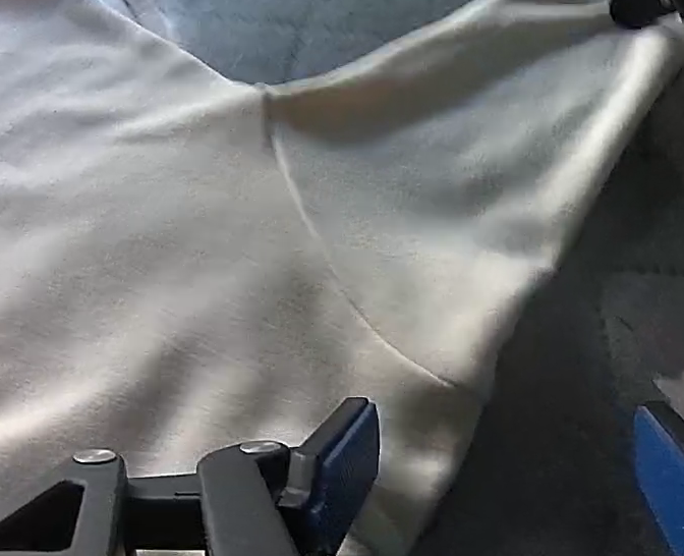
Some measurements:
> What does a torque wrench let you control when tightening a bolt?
It lets you control how much turning force is applied to the bolt.
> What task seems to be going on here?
A robot seems to be handling a garment, perhaps to fold or flatten it.
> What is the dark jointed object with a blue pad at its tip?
A gripper finger
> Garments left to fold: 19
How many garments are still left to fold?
There are 19 garments left to fold.
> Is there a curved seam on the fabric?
Yes, there is.
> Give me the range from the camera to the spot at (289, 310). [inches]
about 7.7 inches
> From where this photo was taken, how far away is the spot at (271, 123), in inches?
about 9.4 inches
